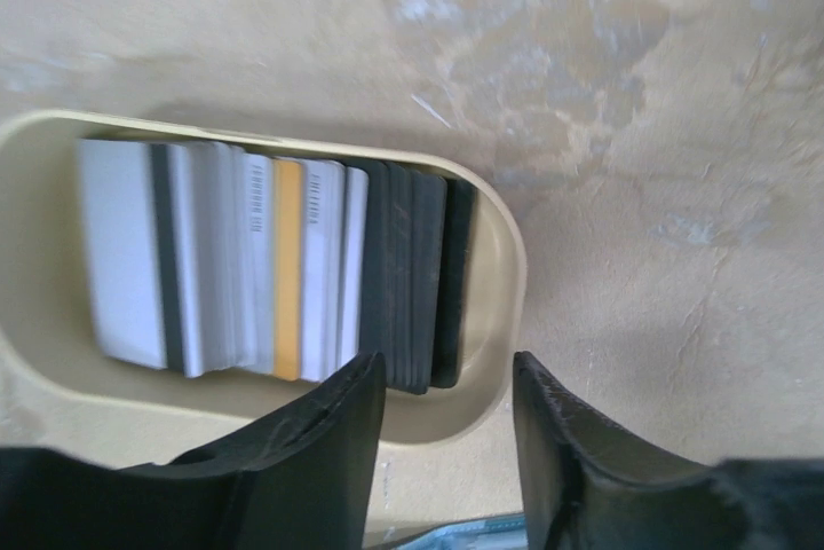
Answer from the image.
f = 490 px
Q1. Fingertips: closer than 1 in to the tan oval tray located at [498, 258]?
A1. no

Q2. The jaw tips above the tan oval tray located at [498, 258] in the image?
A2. no

